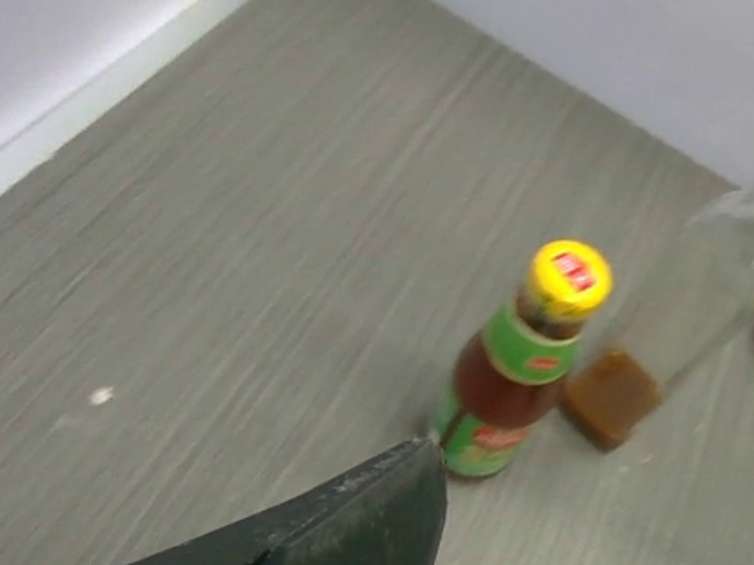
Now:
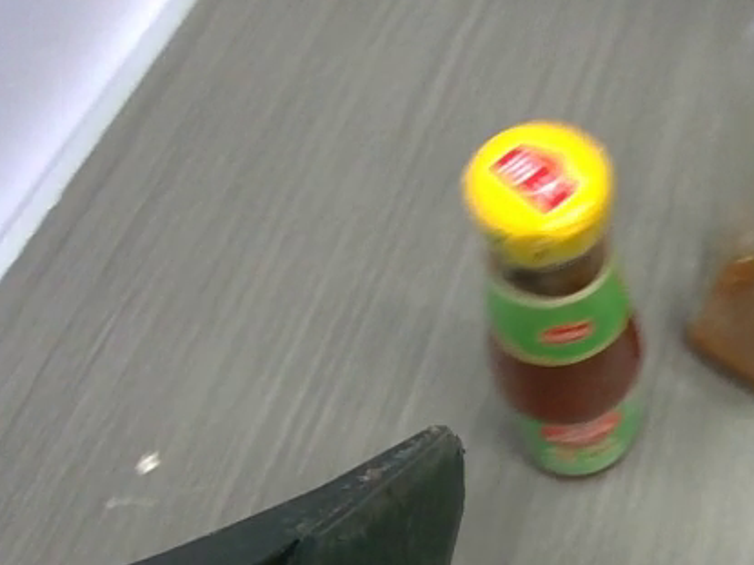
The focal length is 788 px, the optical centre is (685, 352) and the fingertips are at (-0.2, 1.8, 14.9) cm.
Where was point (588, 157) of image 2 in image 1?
[602, 268]
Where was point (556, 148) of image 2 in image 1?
[586, 258]
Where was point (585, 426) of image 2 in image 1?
[509, 433]
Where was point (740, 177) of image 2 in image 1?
[638, 302]
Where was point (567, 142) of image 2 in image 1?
[591, 256]
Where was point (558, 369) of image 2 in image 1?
[520, 387]
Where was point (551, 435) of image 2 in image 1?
[481, 434]
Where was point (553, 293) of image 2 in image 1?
[547, 337]
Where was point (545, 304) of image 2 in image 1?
[541, 342]
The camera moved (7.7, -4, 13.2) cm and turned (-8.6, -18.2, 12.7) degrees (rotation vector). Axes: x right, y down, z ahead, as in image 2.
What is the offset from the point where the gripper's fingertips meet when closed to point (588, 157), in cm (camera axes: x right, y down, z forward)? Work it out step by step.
In image 1: (602, 268)
Lens distortion: small
Without the rotation = (602, 268) rotated by (8.6, 18.2, -12.7) degrees = (824, 136)
Parallax in x = 824 - 588 = 236 px
Pixels from centre = 824 - 685 = 139 px
Depth = (focal length * move right - pixels from centre * move ahead) / parallax = (788 * 7.7 - 139 * 13.2) / 236 = (6067.6 - 1834.8) / 236 = 4232.8 / 236 = 17.9 cm
Right of the camera = (x - centre x) * depth / focal length = (588 - 685) * 17.9 / 788 = -2.2 cm
Down from the camera = (y - centre y) * depth / focal length = (157 - 352) * 17.9 / 788 = -4.4 cm
From the fingertips = (right, down, depth) - fingertips = (-2.2, -4.4, 17.9) - (-0.2, 1.8, 14.9) = (-2.0, -6.2, 3.0) cm
Is that point where the fingertips would close? no
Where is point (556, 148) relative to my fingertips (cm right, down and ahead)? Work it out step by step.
In image 1: (586, 258)
Lens distortion: small
Without the rotation = (586, 258) rotated by (8.6, 18.2, -12.7) degrees = (805, 131)
Parallax in x = 805 - 556 = 249 px
Pixels from centre = 805 - 685 = 120 px
Depth = (focal length * move right - pixels from centre * move ahead) / parallax = (788 * 7.7 - 120 * 13.2) / 249 = (6067.6 - 1584) / 249 = 4483.6 / 249 = 18.0 cm
Right of the camera = (x - centre x) * depth / focal length = (556 - 685) * 18.0 / 788 = -2.9 cm
Down from the camera = (y - centre y) * depth / focal length = (148 - 352) * 18.0 / 788 = -4.7 cm
From the fingertips = (right, down, depth) - fingertips = (-2.9, -4.7, 18.0) - (-0.2, 1.8, 14.9) = (-2.7, -6.5, 3.1) cm
Is that point where the fingertips would close? no
